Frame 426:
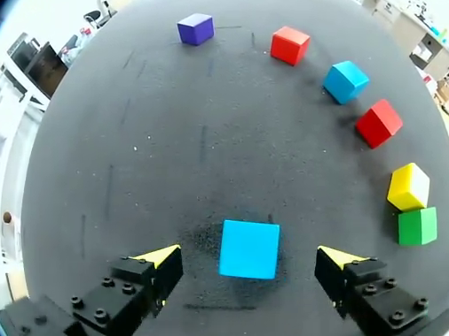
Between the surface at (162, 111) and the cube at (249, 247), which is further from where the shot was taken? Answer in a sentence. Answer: In this photo, of the cube at (249, 247) and the surface at (162, 111), the more distant one is the surface at (162, 111).
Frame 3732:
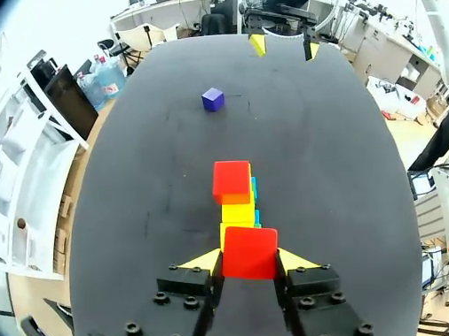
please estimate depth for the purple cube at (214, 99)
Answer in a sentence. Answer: In this image, the depth of the purple cube at (214, 99) is roughly 12.9 inches.
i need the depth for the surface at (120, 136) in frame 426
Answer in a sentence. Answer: Measured from the camera, the surface at (120, 136) in frame 426 is 6.1 inches away.
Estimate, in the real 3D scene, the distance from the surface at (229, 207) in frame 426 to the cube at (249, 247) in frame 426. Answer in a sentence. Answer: The estimated distance from the cube at (249, 247) in frame 426 to the surface at (229, 207) in frame 426 is 1.6 inches.
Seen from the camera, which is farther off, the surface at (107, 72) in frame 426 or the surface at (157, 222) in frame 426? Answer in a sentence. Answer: When the surface at (107, 72) in frame 426 and the surface at (157, 222) in frame 426 are compared by camera distance, the farther is the surface at (107, 72) in frame 426.
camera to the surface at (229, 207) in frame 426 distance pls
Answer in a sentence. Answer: Along the camera's viewing axis, the surface at (229, 207) in frame 426 is 5.0 inches out.
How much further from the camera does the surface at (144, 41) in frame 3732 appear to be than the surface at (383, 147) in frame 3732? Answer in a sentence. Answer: Depth-wise, the surface at (144, 41) in frame 3732 exceeds the surface at (383, 147) in frame 3732 by 42.2 inches.
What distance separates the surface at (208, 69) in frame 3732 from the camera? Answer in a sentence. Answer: The estimated depth of the surface at (208, 69) in frame 3732 from the camera is 17.1 inches.
